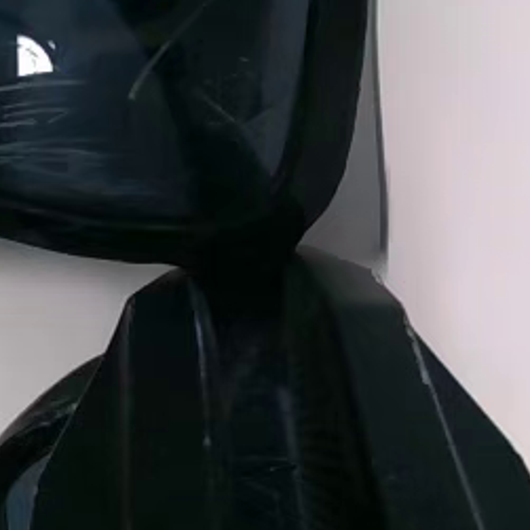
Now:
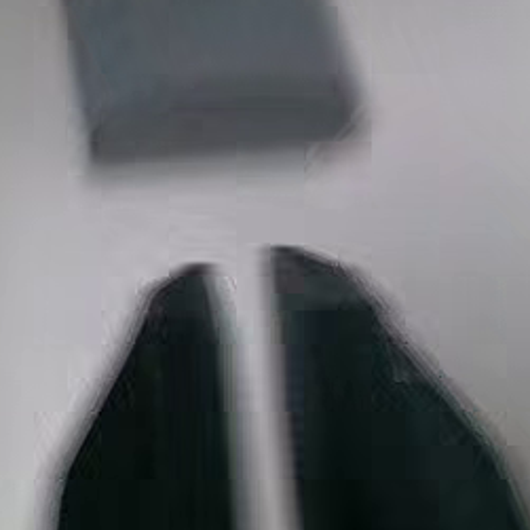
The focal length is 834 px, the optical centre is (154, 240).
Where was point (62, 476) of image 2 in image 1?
on the gripper
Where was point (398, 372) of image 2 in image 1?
on the gripper
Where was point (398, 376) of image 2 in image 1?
on the gripper
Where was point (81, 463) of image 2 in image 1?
on the gripper
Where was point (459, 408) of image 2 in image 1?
on the gripper
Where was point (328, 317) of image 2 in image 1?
on the gripper
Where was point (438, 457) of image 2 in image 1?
on the gripper
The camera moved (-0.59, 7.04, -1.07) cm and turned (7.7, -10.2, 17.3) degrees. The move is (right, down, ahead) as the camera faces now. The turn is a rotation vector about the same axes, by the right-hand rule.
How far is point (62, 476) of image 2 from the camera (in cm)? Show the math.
In image 1: it moves with the camera, so can't triangulate
Depth by eye: about 6.8 cm
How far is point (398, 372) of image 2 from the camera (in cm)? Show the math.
In image 1: it moves with the camera, so can't triangulate
Depth by eye: about 7.3 cm
